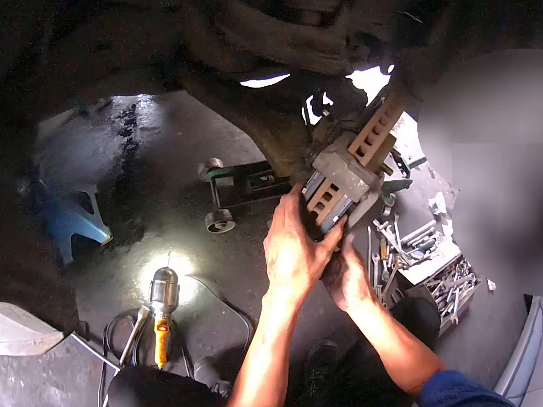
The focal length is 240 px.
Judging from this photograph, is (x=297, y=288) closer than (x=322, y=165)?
No

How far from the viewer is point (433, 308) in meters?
0.694

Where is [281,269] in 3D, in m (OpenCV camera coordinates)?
(0.013, 0.083, 0.295)

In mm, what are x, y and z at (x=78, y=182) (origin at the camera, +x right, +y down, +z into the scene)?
(-713, -89, 677)

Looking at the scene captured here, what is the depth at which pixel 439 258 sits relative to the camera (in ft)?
2.901

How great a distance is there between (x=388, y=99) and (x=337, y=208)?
166 millimetres

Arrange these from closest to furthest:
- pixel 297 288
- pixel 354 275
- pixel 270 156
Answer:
pixel 297 288 → pixel 354 275 → pixel 270 156

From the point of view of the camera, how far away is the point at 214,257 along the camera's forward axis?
2.449ft

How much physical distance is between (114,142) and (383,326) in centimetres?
112.2

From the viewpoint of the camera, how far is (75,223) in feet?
1.870

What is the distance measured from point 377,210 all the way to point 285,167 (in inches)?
24.29

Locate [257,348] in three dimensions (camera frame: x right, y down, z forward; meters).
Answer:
(-0.019, 0.200, 0.289)

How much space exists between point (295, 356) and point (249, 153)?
77.9cm

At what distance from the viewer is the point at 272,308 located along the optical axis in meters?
0.299

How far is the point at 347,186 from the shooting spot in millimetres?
252

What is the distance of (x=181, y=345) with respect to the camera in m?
0.577

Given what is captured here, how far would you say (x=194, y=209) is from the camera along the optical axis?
797 millimetres

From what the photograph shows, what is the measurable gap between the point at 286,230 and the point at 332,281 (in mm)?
166

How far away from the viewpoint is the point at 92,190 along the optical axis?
27.74 inches

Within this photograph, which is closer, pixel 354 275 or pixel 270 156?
pixel 354 275

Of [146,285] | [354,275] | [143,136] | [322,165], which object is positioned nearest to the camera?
[322,165]

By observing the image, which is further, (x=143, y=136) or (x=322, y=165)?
(x=143, y=136)

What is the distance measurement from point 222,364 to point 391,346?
0.489m
